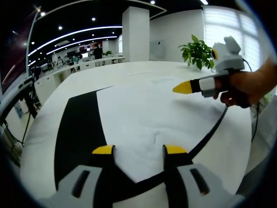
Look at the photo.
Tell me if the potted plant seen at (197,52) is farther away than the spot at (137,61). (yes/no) No.
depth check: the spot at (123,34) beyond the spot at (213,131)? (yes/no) Yes.
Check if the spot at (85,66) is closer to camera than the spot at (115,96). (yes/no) No.
